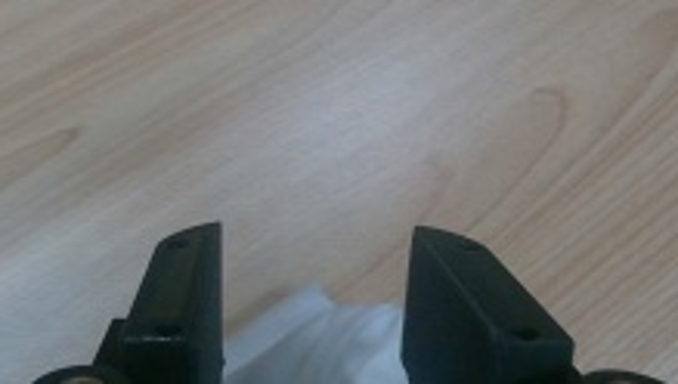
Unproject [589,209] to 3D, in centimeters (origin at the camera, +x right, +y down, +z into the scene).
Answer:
(6.3, 0.5, 18.2)

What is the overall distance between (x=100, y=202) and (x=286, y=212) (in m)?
0.046

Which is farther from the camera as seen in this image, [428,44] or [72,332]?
[428,44]

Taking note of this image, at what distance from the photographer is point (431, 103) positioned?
18.7 cm

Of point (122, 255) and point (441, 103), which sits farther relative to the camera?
point (441, 103)

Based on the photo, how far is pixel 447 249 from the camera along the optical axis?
0.296ft

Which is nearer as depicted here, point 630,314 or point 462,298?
point 462,298

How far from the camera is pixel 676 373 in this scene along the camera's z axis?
0.168 m

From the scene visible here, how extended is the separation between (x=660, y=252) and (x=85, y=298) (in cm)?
14.3

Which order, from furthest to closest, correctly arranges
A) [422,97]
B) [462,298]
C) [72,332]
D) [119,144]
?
[422,97]
[119,144]
[72,332]
[462,298]

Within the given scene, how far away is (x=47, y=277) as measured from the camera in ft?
0.493

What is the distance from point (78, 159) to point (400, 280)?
0.086 meters

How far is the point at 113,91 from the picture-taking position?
0.173m

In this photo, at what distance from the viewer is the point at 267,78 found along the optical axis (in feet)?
0.596

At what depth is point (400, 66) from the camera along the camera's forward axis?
0.625ft

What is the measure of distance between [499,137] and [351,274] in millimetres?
57

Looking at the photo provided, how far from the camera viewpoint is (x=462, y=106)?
18.8 centimetres

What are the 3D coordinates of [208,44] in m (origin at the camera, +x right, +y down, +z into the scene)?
(-0.036, -0.040, 0.183)

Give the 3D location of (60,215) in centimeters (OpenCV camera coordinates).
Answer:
(-6.8, 0.6, 15.7)

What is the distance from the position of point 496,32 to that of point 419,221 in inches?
2.53

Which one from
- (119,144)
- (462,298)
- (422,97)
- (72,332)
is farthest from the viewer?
(422,97)

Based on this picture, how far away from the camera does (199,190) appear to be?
0.166m

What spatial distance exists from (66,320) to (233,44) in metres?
0.086
